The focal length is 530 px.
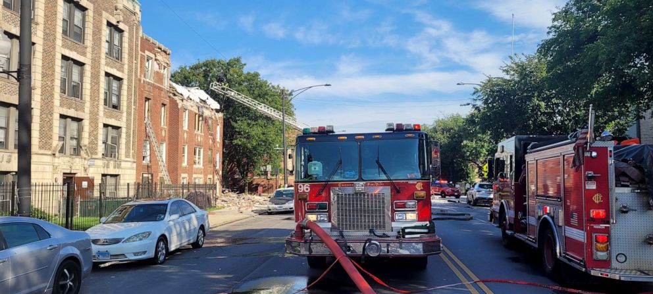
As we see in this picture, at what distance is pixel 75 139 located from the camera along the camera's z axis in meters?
24.8

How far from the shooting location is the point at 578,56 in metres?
20.9

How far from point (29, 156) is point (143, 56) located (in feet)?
84.0

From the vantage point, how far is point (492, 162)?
15211 mm

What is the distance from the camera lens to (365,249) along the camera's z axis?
27.6 ft

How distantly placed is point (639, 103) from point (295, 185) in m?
16.5

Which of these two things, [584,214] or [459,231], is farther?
[459,231]

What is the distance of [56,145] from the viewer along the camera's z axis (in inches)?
901

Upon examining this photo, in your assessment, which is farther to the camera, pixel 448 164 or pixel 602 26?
pixel 448 164

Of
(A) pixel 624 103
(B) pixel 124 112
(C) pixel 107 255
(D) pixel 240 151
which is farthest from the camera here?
(D) pixel 240 151

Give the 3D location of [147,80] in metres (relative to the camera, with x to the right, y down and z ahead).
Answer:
(-11.42, -4.25, 33.81)

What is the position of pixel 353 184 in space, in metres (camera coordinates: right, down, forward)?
(0.47, 0.64, 9.08)

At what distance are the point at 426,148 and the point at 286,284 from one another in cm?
333

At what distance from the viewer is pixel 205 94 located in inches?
2024

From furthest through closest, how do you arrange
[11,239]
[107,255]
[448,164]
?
1. [448,164]
2. [107,255]
3. [11,239]

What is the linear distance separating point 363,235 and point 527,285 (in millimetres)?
2776

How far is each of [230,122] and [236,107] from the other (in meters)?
2.12

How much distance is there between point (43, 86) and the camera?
22141mm

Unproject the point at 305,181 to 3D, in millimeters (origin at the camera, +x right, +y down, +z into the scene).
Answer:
(-376, 613, 9289)

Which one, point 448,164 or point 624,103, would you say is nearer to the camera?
point 624,103

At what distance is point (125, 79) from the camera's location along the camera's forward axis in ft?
93.8

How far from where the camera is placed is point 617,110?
2427 centimetres

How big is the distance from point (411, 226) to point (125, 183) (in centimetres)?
2322
